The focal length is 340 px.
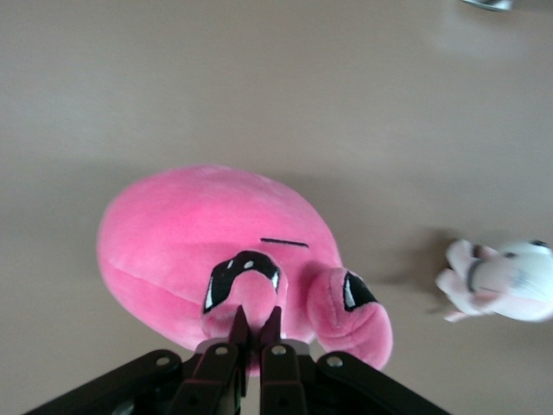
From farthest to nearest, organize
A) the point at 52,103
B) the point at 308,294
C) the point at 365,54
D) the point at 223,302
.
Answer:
the point at 365,54, the point at 52,103, the point at 308,294, the point at 223,302

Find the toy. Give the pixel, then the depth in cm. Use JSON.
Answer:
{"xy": [200, 242], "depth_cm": 19.8}

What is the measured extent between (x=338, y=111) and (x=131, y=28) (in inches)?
11.88

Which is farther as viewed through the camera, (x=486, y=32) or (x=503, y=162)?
(x=503, y=162)

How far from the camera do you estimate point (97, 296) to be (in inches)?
19.35

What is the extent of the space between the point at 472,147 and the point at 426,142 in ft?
0.281

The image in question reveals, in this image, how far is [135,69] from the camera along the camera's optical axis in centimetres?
44.2

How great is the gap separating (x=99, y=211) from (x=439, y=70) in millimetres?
550

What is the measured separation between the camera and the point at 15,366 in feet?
1.608

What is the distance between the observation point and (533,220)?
1.982ft

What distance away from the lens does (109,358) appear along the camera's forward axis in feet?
1.683

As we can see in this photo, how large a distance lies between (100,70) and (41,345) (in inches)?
15.91

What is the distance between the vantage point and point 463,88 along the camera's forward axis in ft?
1.738

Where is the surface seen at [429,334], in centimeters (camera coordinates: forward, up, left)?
(61.3, -22.6, -27.7)

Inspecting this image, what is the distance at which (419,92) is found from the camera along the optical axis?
0.518m

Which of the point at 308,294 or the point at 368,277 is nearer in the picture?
the point at 308,294

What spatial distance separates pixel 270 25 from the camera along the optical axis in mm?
461

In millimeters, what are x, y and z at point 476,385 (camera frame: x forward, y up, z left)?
(657, -345, -391)
